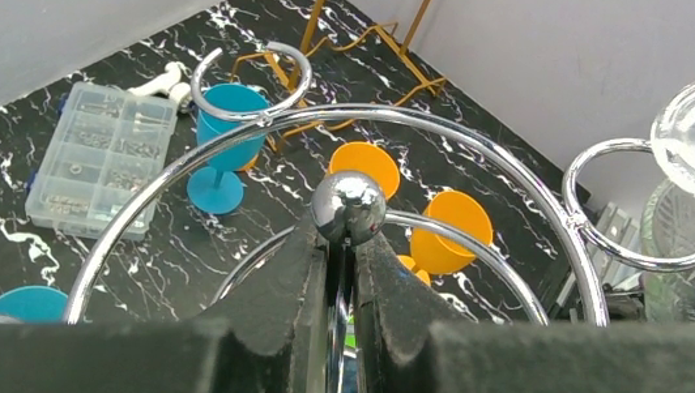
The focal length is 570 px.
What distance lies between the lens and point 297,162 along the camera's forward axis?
834 millimetres

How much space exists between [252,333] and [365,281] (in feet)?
0.10

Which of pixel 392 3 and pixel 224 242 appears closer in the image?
pixel 224 242

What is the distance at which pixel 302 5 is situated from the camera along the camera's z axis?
1.03 metres

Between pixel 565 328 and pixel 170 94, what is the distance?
820 mm

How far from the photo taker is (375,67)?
3.282 ft

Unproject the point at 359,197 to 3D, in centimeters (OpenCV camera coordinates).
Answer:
(0.2, 0.0, 10.2)

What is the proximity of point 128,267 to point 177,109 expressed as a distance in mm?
227

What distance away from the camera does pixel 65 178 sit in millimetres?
665

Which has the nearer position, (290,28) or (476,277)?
(476,277)

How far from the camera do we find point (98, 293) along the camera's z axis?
2.130 feet

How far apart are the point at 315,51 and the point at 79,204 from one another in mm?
485

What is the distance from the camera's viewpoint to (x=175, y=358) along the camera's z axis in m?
0.03

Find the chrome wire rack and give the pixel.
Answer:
(348, 206)

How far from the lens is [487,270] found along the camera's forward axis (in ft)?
2.76

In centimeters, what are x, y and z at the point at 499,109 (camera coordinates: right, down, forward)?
(27.7, -16.0, 101.6)

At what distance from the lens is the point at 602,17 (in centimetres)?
80.8

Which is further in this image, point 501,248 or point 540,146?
point 540,146
